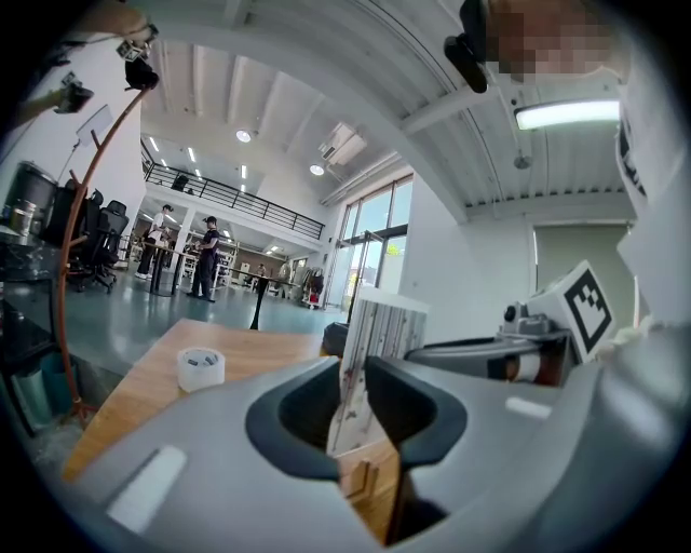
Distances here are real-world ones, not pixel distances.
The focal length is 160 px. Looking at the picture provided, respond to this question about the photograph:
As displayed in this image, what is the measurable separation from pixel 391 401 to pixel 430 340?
3062 mm

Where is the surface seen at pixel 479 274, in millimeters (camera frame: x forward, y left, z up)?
(2151, -2056, 12)

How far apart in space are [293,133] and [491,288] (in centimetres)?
663.3

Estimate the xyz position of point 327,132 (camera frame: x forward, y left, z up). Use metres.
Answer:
(3.941, 0.630, 4.316)

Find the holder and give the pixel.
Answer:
[366,476]

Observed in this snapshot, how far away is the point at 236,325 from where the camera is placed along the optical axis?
1.907 metres

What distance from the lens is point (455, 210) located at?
2.224 meters

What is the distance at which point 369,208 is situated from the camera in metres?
5.370

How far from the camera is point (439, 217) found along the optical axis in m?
2.861

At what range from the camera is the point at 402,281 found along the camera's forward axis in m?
3.339

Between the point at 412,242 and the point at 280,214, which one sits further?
the point at 280,214

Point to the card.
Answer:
(383, 329)

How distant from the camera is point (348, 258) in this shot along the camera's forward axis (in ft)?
17.641

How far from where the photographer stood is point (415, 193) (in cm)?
344.6

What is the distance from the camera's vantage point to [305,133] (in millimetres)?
4069

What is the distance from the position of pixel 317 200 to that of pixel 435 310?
5.952 meters

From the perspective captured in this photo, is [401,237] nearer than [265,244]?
Yes

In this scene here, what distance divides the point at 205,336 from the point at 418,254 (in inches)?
132.89

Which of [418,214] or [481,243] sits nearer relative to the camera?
[481,243]
